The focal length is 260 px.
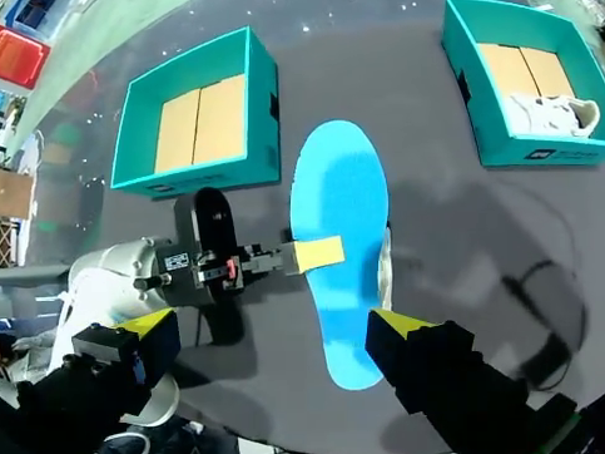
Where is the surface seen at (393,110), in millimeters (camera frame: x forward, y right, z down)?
(459, 182, -220)

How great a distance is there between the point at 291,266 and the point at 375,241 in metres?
0.074

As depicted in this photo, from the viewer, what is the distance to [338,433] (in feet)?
1.428

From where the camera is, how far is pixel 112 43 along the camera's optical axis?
2004 millimetres

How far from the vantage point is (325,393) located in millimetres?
456

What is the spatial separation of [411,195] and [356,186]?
0.263 meters

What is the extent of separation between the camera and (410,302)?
431 millimetres

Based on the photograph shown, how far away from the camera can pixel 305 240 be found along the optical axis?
23.2 centimetres

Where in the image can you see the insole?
(348, 245)

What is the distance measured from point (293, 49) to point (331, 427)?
849 mm

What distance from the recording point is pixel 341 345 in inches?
8.92

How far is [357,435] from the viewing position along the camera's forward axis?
0.423m

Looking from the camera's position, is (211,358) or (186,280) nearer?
(186,280)

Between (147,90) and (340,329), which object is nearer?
(340,329)

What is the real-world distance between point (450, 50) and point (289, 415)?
83.1 centimetres

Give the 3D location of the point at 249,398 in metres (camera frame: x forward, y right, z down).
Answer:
(0.499, -0.107, 0.385)

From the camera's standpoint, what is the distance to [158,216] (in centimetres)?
61.2

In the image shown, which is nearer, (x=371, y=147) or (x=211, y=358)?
(x=371, y=147)
